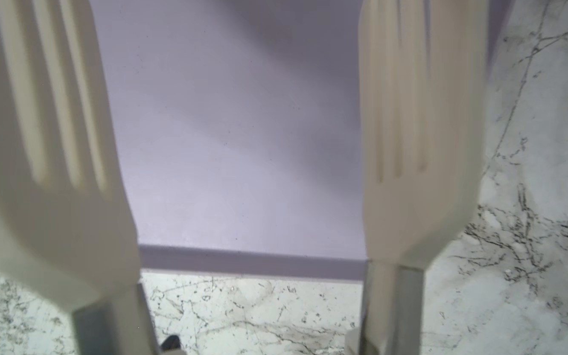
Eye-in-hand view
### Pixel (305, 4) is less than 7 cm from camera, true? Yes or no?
No

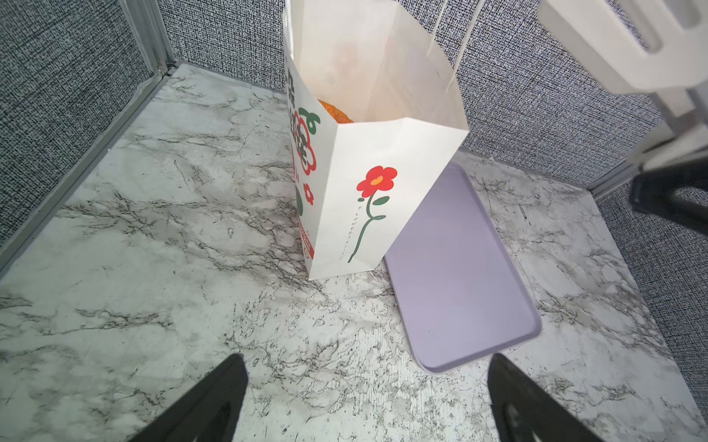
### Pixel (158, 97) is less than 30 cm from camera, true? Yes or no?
No

